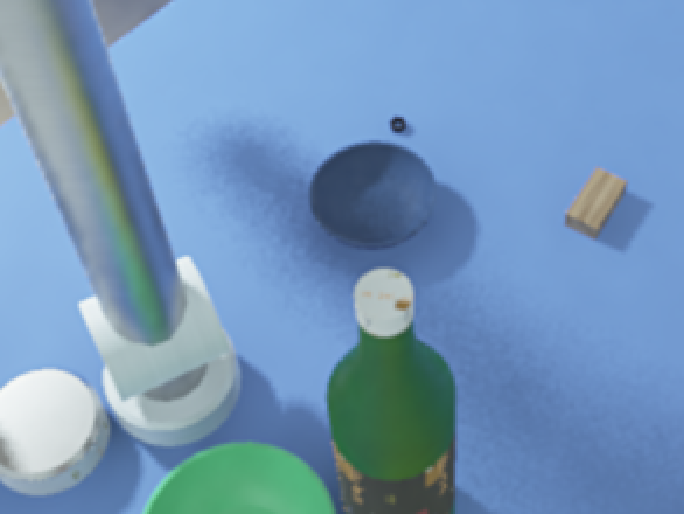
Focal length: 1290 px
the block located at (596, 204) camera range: 101.7 centimetres
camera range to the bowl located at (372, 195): 105.3 centimetres
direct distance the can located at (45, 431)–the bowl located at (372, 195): 31.1 centimetres
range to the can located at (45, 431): 93.0 centimetres
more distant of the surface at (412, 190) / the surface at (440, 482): the surface at (412, 190)
